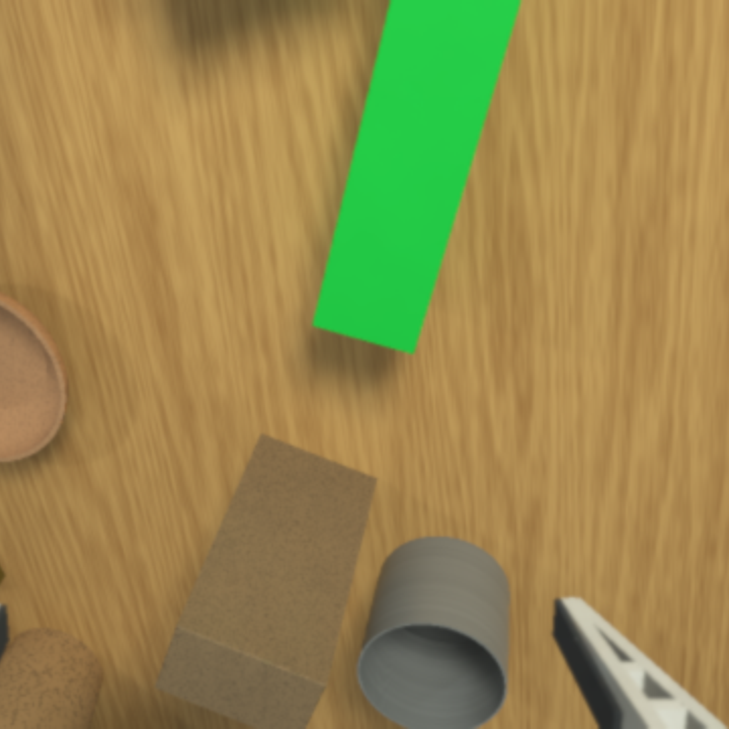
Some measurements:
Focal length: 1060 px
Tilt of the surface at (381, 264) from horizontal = 0°
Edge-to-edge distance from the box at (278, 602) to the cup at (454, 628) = 0.026 metres
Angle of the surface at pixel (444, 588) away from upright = 1°
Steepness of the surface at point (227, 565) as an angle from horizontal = 90°
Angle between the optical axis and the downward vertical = 30°
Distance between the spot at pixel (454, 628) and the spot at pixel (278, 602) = 0.113 metres
